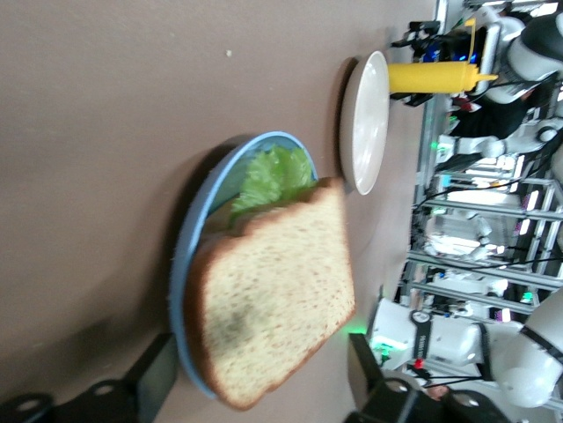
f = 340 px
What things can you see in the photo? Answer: Bread, green lettuce, a blue plate, a white dish, a yellow bottle, robot arms, black gripper fingers
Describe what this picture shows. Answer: A slice of bread and some green lettuce sit on a blue plate on a brown table, with a white dish, a yellow bottle and robot arms beyond it.
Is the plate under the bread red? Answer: No, the plate under the bread is blue.
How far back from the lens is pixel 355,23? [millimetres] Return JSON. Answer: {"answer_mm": 444}
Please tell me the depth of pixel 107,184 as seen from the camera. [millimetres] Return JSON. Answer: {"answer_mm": 162}
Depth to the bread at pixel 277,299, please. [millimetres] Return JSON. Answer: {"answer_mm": 215}
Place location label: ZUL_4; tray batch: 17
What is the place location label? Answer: The place location label is ZUL_4.
